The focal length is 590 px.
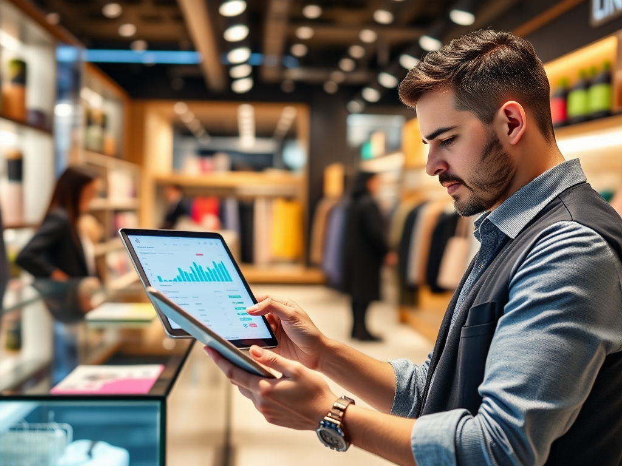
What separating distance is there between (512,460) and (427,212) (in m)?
5.19

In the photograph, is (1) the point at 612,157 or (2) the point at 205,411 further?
(1) the point at 612,157

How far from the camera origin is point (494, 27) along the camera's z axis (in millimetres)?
5344

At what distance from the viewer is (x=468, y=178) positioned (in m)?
1.07

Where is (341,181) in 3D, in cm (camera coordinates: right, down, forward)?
(46, -79, 897)

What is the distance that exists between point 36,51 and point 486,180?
467 cm

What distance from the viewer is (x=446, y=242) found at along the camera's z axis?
5.36m

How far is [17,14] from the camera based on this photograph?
4047 millimetres

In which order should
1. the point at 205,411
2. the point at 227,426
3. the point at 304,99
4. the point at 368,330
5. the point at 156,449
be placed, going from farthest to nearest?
the point at 304,99, the point at 368,330, the point at 227,426, the point at 205,411, the point at 156,449

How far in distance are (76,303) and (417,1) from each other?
617 centimetres

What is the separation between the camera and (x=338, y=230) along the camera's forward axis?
7.66 meters

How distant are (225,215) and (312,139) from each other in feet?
6.77

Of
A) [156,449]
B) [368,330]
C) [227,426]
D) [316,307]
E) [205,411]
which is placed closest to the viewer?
[156,449]

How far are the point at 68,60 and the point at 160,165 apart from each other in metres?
5.72

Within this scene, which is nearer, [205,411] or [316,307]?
[205,411]

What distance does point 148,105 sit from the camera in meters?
10.0

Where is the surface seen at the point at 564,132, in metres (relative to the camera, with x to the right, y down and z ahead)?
(1.67, -0.66, 3.86)

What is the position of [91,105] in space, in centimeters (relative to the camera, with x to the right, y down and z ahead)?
(-288, -168, 770)

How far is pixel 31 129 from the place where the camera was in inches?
171

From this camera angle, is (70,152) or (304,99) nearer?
(70,152)

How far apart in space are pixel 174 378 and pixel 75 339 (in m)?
0.58

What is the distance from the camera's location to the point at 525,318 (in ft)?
2.88
